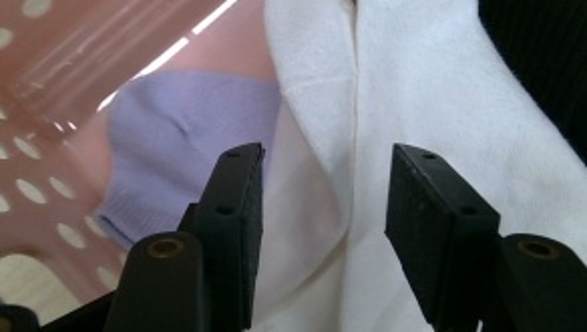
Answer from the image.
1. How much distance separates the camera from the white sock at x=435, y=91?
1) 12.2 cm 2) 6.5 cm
1) 12.2 cm
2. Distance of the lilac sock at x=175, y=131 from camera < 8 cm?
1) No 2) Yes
1) No
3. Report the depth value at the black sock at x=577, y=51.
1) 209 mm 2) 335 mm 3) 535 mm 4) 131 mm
4) 131 mm
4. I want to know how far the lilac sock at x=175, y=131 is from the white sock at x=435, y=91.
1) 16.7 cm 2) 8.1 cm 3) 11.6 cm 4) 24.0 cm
2) 8.1 cm
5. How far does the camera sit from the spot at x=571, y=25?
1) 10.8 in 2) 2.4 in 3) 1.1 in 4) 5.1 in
4) 5.1 in
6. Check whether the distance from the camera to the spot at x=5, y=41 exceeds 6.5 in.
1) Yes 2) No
2) No
